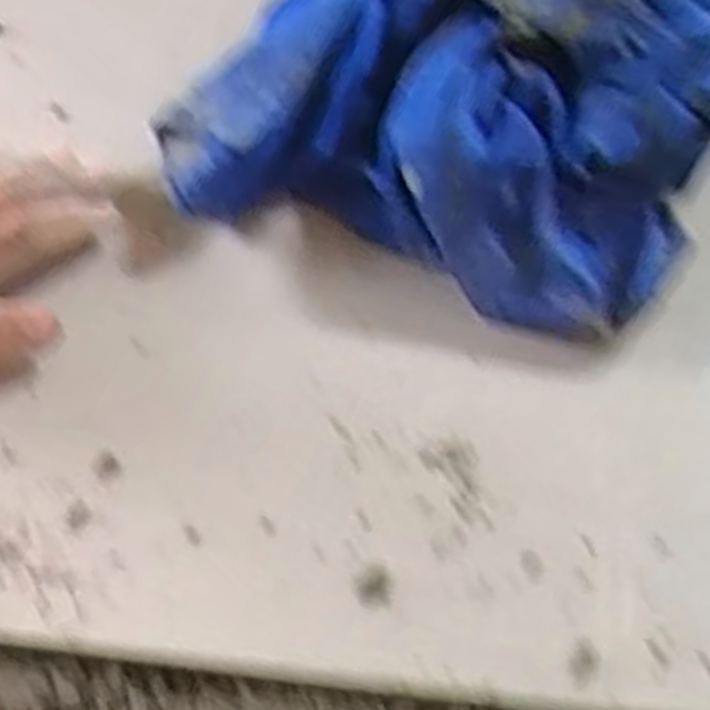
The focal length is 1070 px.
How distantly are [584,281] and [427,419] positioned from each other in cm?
8.6

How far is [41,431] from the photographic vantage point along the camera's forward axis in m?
0.427

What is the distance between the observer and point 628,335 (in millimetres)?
458

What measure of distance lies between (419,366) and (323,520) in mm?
83

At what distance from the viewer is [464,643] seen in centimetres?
39.3

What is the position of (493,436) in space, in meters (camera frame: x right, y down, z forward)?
(0.056, 0.033, 0.440)

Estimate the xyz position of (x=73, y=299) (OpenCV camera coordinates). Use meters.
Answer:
(-0.126, -0.025, 0.469)

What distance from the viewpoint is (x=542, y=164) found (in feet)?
1.448

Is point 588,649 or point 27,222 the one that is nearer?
point 588,649

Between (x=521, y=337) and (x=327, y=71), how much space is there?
140 millimetres

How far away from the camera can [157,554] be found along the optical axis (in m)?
0.405

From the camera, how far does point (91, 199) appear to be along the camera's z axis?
0.465 m

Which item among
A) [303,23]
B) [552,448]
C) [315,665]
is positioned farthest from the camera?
[303,23]

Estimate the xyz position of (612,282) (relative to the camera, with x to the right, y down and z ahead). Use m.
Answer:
(0.107, -0.030, 0.454)

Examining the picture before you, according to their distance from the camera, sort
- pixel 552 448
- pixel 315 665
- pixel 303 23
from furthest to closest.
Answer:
pixel 303 23
pixel 552 448
pixel 315 665

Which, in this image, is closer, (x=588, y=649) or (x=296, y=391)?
(x=588, y=649)

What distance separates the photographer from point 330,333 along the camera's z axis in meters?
0.467

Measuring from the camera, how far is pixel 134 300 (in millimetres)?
472

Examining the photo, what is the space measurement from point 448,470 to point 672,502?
87mm

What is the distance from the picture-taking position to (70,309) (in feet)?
1.524

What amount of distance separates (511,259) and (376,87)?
0.108 m

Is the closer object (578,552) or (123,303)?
(578,552)

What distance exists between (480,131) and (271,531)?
0.598ft
